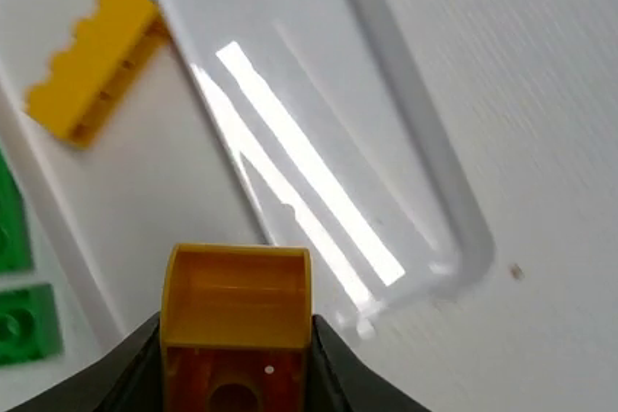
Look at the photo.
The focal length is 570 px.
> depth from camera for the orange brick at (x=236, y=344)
118 mm
